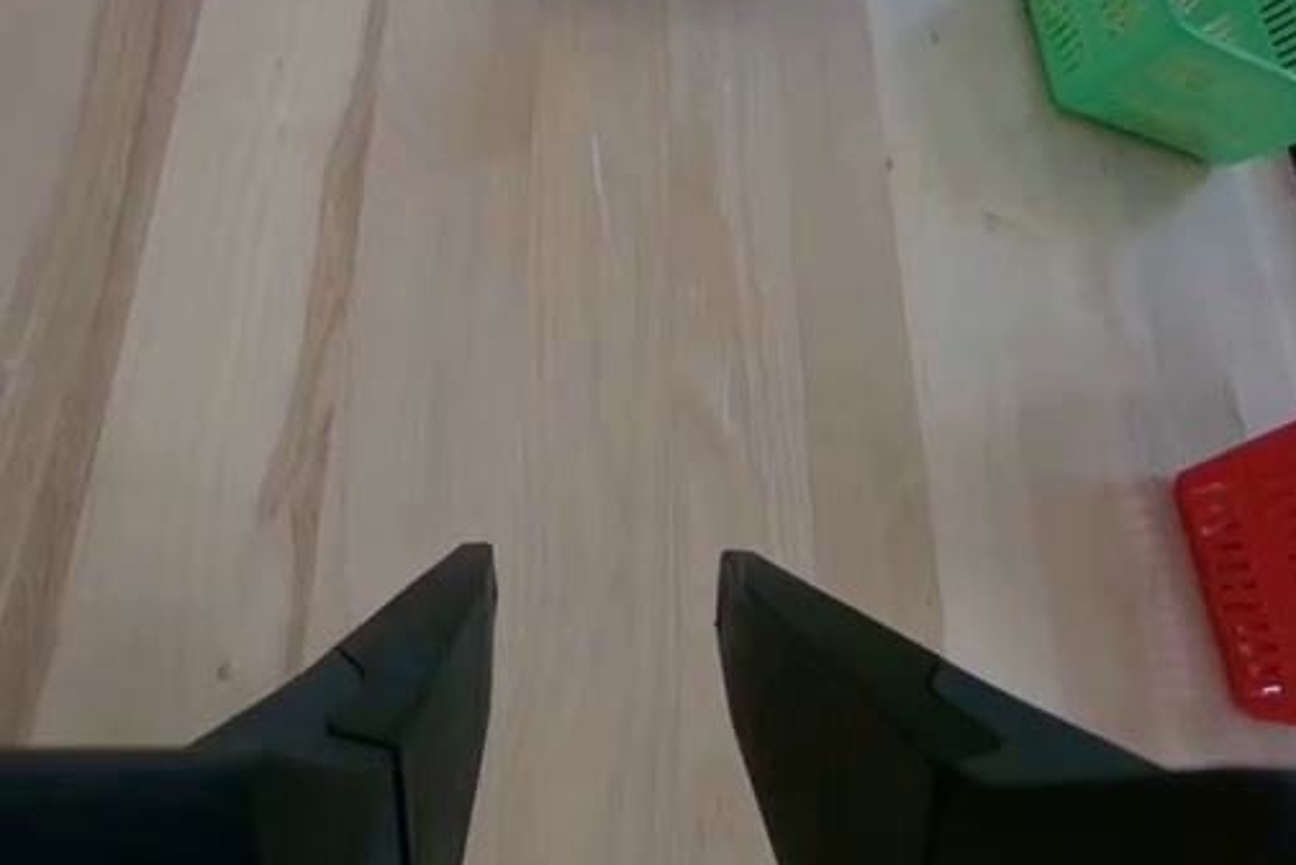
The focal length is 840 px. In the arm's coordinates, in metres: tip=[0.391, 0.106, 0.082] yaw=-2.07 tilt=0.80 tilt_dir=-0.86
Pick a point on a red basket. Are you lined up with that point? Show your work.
Red basket: pixel (1261, 496)
Where the gripper would land if lowered vertically: (446, 653)
Offset right in the picture: about 0.279 m
Offset up in the picture: about 0.061 m
Picture right, in the arm's axes = (cos(yaw), sin(yaw)) = (cos(-2.07), sin(-2.07)) = (-0.479, -0.878)
Picture up, in the arm's axes = (-sin(yaw), cos(yaw)) = (0.878, -0.479)
Move = offset right * picture right + offset up * picture up = 0.279 * (-0.479, -0.878) + 0.061 * (0.878, -0.479) = (-0.080, -0.274) m
Goal = tip + move = (0.391, 0.106) + (-0.080, -0.274) = (0.311, -0.168) m
Distance to move = sqrt((-0.080)^2 + (-0.274)^2) = 0.285 m
Lined up (within 0.02 m)? 0.285 >= 0.02, so no
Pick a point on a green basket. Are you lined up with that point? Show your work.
Green basket: pixel (1192, 55)
Where the gripper would land if lowered vertically: (446, 653)
Offset right in the picture: about 0.280 m
Offset up in the picture: about 0.235 m
Picture right, in the arm's axes = (cos(yaw), sin(yaw)) = (cos(-2.07), sin(-2.07)) = (-0.479, -0.878)
Picture up, in the arm's axes = (-sin(yaw), cos(yaw)) = (0.878, -0.479)
Move = offset right * picture right + offset up * picture up = 0.280 * (-0.479, -0.878) + 0.235 * (0.878, -0.479) = (0.072, -0.358) m
Goal = tip + move = (0.391, 0.106) + (0.072, -0.358) = (0.463, -0.252) m
Distance to move = sqrt(0.072^2 + (-0.358)^2) = 0.365 m
Lined up (within 0.02 m)? 0.365 >= 0.02, so no
